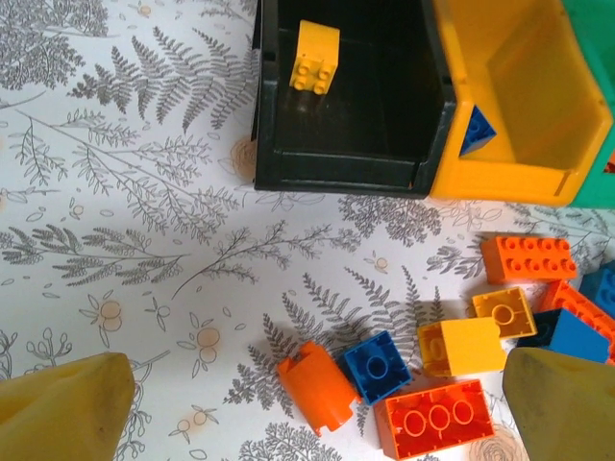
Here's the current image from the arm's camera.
Which is farther from the tips of the gripper's fingers, the yellow bin @ (520, 106) or the blue brick @ (379, 366)? Answer: the yellow bin
Using the yellow brick @ (461, 347) as the anchor, which vertical direction in the image is the yellow bin @ (520, 106)? Answer up or down. Answer: up
gripper close to the yellow brick @ (461, 347): should it move right or left to line up? Answer: right
In the picture, does the long orange brick @ (528, 258) sit to the left or to the right of the jaws of the gripper? Answer: right
Taking the long orange brick @ (528, 258) as the fixed target, in which direction, right or left, must the orange-red brick @ (433, 418) travel within the frame? Answer: right
would the gripper's fingertips end up beyond the long orange brick @ (528, 258) after going 0.1 m forward? Answer: no
From the yellow brick @ (461, 347), is the orange-red brick @ (433, 418) down or up in the frame? Answer: down
The direction from the long orange brick @ (528, 258) to the yellow bin @ (520, 106) in the image: down or up? Answer: up
